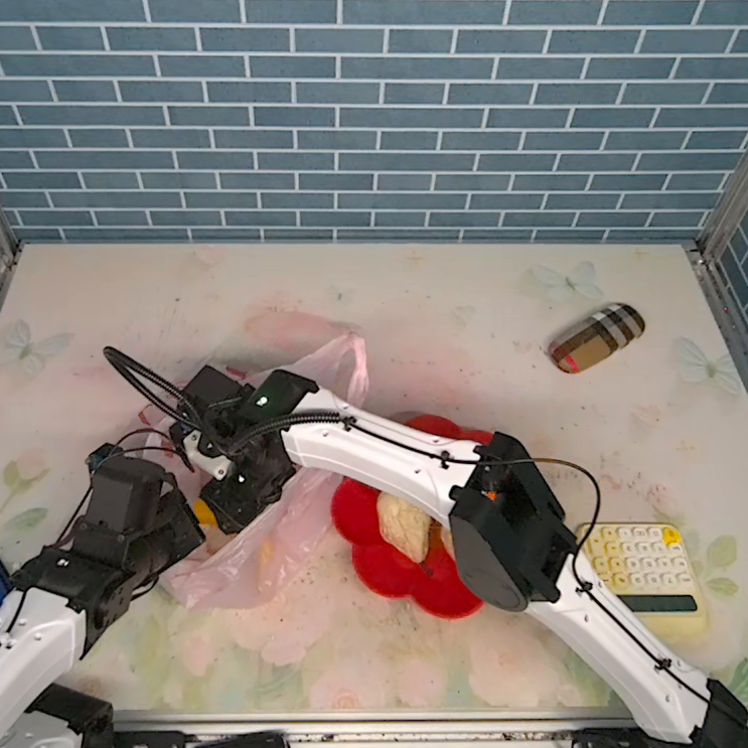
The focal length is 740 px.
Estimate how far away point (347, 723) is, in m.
0.795
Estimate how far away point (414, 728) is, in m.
0.788
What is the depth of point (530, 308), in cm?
115.6
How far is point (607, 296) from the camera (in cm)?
117.8
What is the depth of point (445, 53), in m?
1.004
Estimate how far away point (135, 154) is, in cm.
113.2
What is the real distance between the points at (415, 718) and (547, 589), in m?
0.285
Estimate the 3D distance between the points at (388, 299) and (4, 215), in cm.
64.9
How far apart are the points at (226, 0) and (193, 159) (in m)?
0.265
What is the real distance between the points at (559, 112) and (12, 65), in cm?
77.0
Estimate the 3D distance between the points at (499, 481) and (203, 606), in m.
0.387
